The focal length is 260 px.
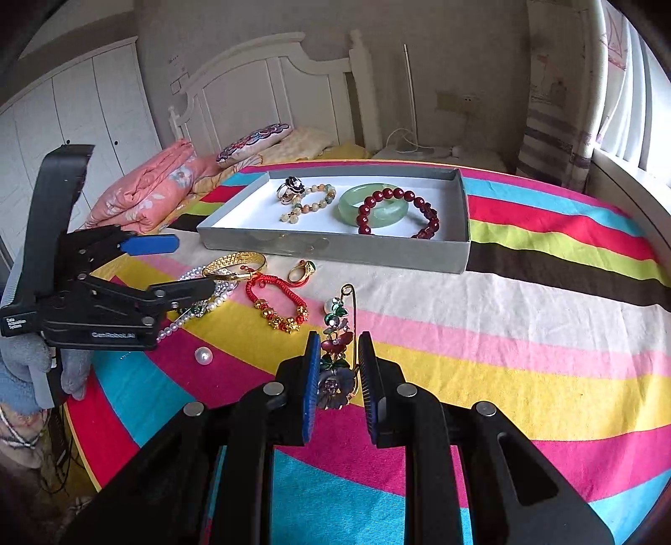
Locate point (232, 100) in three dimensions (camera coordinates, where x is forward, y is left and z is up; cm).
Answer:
(114.9, 60.4, 101.8)

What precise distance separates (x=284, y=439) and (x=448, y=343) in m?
0.127

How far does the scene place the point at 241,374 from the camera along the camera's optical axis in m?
0.161

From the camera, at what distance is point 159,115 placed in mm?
1473

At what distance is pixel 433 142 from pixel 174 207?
1.201 meters

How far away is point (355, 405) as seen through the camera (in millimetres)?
136

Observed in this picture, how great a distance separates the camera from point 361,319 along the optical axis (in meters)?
0.181

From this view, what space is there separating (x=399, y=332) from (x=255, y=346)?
4.04 inches

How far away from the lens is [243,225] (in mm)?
319

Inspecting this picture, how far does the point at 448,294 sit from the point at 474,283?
0.026 meters

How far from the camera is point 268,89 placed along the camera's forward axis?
1.039m

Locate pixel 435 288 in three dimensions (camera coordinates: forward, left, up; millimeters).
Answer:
(191, -76, -9)

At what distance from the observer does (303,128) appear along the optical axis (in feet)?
3.560

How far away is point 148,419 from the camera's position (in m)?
0.136

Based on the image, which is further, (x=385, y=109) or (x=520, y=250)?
(x=385, y=109)

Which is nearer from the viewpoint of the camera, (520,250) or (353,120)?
(520,250)

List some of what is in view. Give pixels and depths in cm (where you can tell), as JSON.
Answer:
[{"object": "white headboard", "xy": [260, 92], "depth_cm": 106.6}, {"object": "yellow patterned pillow", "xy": [302, 145], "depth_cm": 98.5}, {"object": "striped cloth", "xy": [545, 294], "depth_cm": 16.2}, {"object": "white wardrobe", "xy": [76, 109]}, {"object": "embroidered cushion", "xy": [252, 143], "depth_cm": 92.6}, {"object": "folded pink quilt", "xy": [143, 193], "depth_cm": 83.9}]

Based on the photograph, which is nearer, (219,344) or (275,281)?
(219,344)
